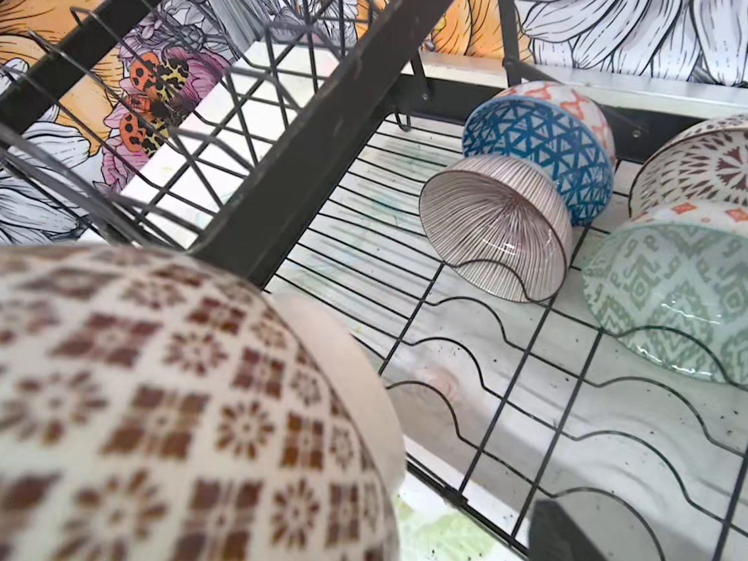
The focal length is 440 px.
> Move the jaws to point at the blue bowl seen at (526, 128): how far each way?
9.1 cm to the right; 3.6 cm up
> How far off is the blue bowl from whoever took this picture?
29.2 cm
